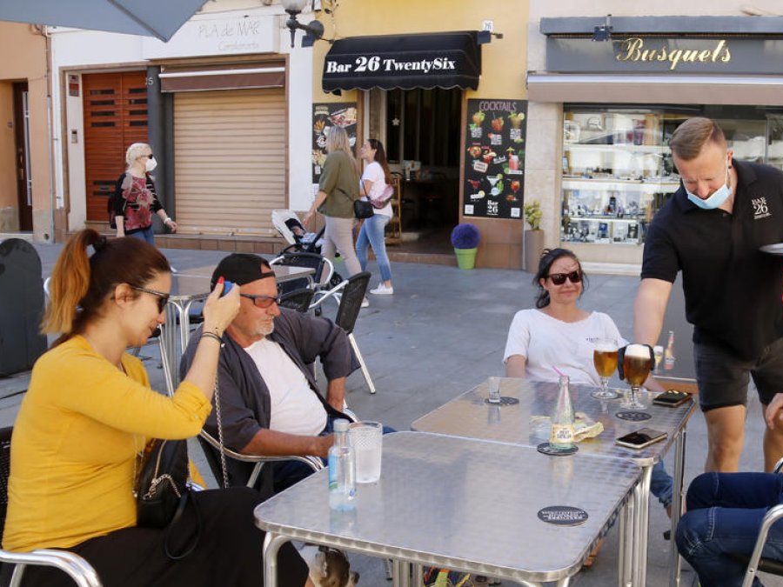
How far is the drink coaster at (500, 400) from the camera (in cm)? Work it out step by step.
Endpoints: (485, 400), (519, 400)
True size: about 12.2 cm
Size in the image = 519 - 485 = 34 px
Focal length: about 890 px
Distance from the camera = focal length * true size / size in the image = 890 * 12.2 / 34 = 319.4 cm
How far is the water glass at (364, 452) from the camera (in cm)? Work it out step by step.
Endpoints: (366, 420), (366, 484)
True size: about 16.4 cm
Size in the image = 484 - 420 = 64 px
Distance from the camera = focal length * true size / size in the image = 890 * 16.4 / 64 = 228.1 cm
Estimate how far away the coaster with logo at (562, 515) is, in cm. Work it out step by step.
Endpoints: (537, 514), (588, 516)
True size: about 12.0 cm
Size in the image = sqrt((588 - 537)^2 + (516 - 514)^2) = 51 px
Distance from the camera = focal length * true size / size in the image = 890 * 12.0 / 51 = 209.4 cm
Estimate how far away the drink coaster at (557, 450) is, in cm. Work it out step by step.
Endpoints: (536, 447), (577, 450)
True size: about 11.9 cm
Size in the image = sqrt((577 - 536)^2 + (450 - 447)^2) = 41 px
Distance from the camera = focal length * true size / size in the image = 890 * 11.9 / 41 = 258.3 cm
